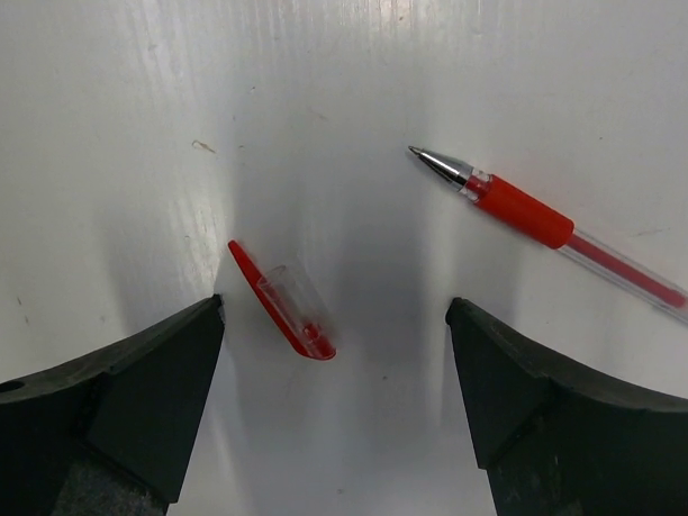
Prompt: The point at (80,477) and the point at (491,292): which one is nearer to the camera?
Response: the point at (80,477)

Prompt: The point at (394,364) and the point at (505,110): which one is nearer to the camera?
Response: the point at (505,110)

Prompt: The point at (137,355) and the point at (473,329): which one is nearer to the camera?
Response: the point at (137,355)

